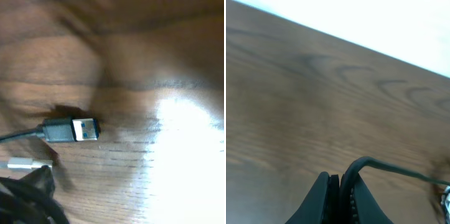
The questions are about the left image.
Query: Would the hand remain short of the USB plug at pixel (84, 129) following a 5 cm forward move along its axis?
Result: No
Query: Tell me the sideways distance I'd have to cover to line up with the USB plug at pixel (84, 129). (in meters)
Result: Left 0.033 m
